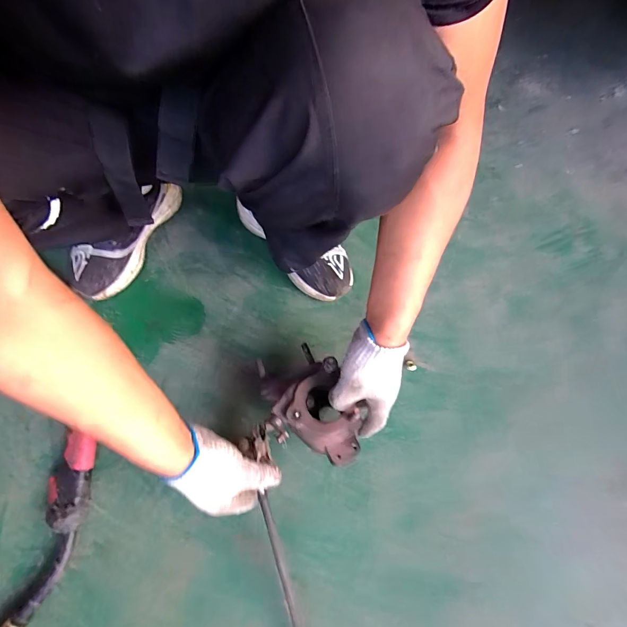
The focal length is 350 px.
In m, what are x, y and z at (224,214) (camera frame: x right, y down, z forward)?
(-0.173, -0.192, 0.686)

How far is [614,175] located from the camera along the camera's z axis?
74.1 centimetres

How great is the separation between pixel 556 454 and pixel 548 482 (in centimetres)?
4.5

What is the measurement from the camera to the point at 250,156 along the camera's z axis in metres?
0.229

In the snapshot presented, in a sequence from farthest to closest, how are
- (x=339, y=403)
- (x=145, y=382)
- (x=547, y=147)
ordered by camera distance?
(x=547, y=147)
(x=339, y=403)
(x=145, y=382)

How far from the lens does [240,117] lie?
23.7 centimetres

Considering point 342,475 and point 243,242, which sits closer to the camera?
point 342,475

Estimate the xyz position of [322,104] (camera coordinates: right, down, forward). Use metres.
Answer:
(0.005, -0.113, 0.192)

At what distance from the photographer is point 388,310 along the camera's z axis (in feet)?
1.356

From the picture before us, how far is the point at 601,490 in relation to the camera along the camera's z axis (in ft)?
1.710

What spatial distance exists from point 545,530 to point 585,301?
0.392 m

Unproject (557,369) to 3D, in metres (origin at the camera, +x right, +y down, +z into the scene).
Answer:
(0.415, 0.095, 0.600)

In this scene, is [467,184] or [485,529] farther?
[485,529]

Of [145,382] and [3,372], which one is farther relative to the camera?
[145,382]

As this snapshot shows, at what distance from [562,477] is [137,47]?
69.8 centimetres

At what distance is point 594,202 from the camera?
0.741 m

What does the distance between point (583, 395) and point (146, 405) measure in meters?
0.658

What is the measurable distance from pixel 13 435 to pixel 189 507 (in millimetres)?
292

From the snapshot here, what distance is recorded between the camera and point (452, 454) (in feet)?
1.786

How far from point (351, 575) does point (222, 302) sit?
463 mm

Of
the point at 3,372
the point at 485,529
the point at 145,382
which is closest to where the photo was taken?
the point at 3,372

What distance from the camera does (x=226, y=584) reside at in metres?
0.488

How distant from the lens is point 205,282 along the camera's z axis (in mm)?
641
